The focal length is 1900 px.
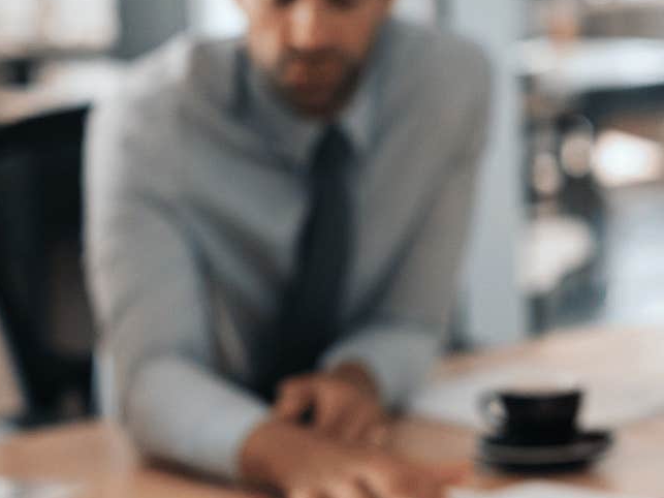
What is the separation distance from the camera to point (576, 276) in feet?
17.4

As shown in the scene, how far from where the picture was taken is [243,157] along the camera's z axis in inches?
107

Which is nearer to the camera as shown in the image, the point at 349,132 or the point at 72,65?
the point at 349,132

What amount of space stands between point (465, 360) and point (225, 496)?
0.76m

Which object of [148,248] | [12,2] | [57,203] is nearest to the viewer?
[148,248]

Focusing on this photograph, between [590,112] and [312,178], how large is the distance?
2.85 metres

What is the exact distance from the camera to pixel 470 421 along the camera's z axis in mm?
2496

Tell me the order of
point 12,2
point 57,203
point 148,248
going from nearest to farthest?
point 148,248 < point 57,203 < point 12,2

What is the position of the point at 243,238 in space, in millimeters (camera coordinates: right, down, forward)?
(-125, -15, 2733)

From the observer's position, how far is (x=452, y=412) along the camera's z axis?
2.54 meters

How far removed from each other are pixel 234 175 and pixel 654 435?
714 mm

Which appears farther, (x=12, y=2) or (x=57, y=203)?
(x=12, y=2)

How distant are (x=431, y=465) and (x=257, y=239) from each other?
572 millimetres

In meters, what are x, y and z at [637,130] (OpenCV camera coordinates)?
(0.97, -0.38, 6.01)

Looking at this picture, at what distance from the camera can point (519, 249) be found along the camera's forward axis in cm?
438

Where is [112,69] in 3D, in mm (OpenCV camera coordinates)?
(-586, -480, 5233)

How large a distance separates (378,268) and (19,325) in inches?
22.6

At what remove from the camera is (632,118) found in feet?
19.2

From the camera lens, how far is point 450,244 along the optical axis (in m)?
2.86

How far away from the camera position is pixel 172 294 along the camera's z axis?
256 cm

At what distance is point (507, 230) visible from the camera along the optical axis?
4327 mm

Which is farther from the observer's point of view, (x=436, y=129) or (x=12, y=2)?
(x=12, y=2)

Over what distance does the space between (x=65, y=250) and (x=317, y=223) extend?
0.50 metres
